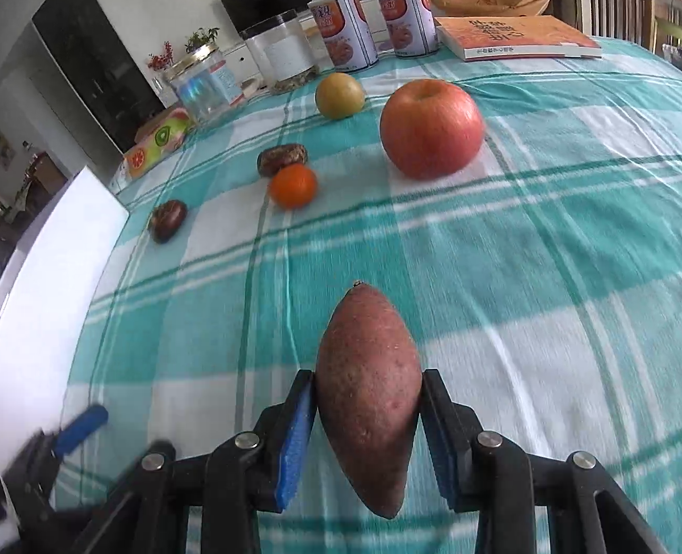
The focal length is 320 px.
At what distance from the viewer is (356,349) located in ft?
0.329

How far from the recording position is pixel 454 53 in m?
0.330

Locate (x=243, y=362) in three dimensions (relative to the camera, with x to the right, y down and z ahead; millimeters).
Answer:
(-54, 46, 168)

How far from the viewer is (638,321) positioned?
104mm

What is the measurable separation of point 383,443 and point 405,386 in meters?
0.019

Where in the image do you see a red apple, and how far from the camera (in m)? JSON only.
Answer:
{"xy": [431, 129], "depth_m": 0.163}

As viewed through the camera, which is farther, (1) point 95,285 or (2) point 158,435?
(1) point 95,285

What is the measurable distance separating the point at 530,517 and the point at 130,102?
3.546 m

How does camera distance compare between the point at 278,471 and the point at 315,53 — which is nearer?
the point at 278,471

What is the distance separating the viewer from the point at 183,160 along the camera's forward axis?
396mm

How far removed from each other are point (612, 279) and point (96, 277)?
460 millimetres

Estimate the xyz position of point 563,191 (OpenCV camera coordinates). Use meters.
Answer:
(0.134, -0.055, 0.159)

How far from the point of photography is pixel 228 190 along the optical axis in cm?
28.4

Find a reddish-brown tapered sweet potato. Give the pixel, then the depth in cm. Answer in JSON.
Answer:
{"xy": [368, 397], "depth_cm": 9.2}

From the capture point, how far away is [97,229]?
0.310 m

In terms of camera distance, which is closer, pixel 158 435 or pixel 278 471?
pixel 278 471

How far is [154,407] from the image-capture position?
173 mm

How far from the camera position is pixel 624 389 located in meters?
0.092

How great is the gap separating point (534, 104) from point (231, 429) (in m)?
0.329
